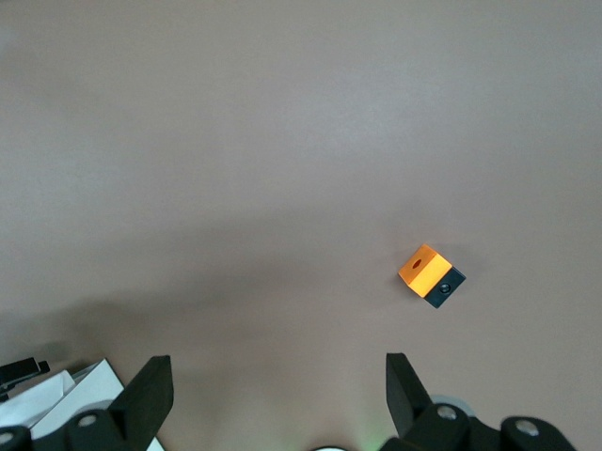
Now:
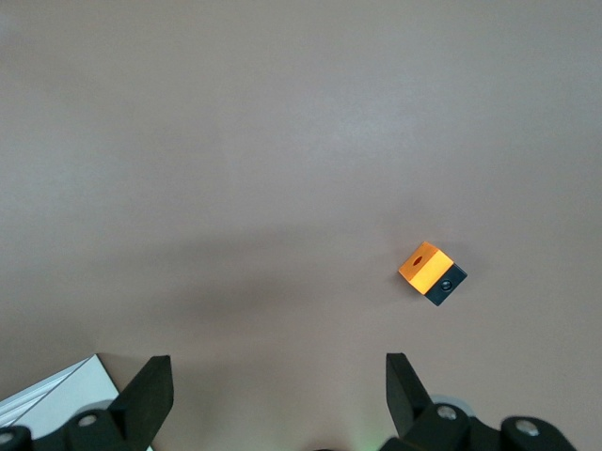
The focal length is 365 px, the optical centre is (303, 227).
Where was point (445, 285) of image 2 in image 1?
[444, 287]
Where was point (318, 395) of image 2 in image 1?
[321, 394]
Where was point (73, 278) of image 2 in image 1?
[80, 285]
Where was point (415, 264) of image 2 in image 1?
[414, 267]
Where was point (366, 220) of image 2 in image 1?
[365, 224]
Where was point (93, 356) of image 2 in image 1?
[103, 360]
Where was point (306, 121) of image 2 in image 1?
[304, 127]
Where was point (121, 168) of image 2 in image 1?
[123, 177]
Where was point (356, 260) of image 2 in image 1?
[357, 264]
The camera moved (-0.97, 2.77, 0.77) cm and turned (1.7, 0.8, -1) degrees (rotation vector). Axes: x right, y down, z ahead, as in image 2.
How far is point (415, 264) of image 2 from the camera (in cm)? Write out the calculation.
Match in image 1: (414, 267)
Lens distortion: small
Without the rotation = (414, 267) rotated by (-1.7, -0.8, 1) degrees = (408, 280)
Disparity in y = 280 - 264 = 16 px
Pixels from centre = 280 - 227 = 53 px
Depth = (focal length · move down - pixels from centre · move ahead) / disparity = (365 · 2.77 - 53 · 0.77) / 16 = (1011.05 - 40.81) / 16 = 970.24 / 16 = 60.6 cm
